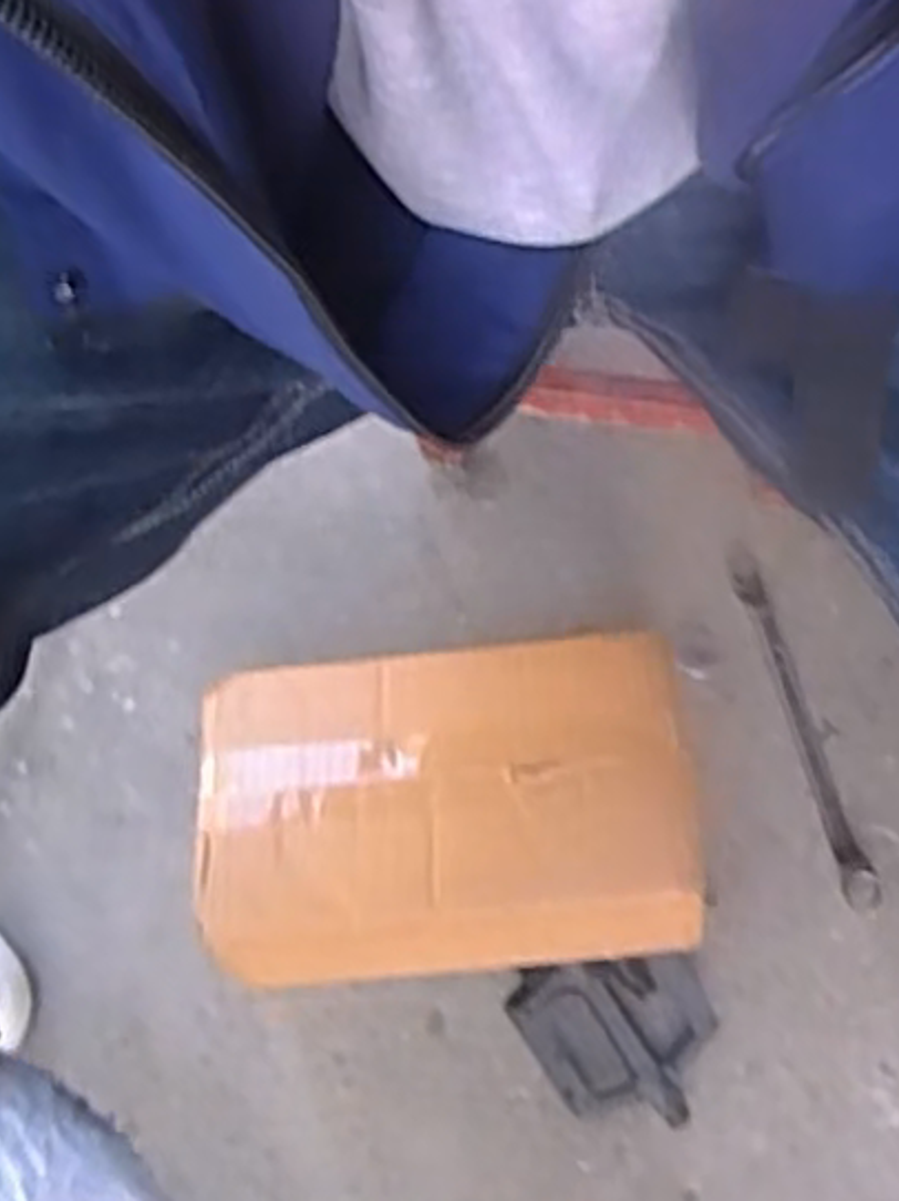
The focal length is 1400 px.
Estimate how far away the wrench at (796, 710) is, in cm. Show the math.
Edge pixels: (737, 544), (870, 912)
Real span across the line of sight ≈ 23.6 cm
Span in pixels = √((870 - 737)² + (912 - 544)²) = 391 px
Distance = focal length × real span / span in pixels = 1400 × 23.6 / 391 = 84.5 cm
